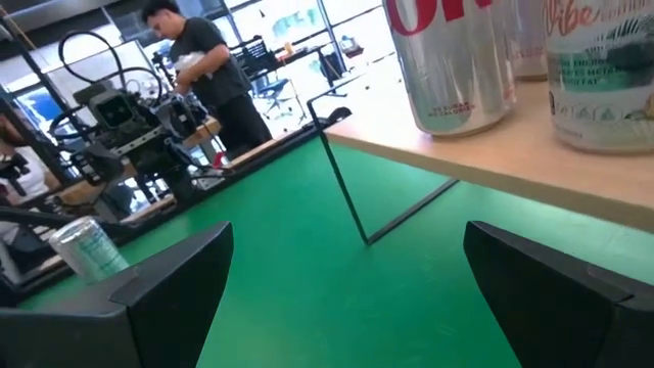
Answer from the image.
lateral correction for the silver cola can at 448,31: right
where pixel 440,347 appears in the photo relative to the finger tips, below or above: below
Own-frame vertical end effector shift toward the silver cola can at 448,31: up
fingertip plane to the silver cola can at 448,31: 9.3 centimetres
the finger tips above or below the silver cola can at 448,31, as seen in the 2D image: below
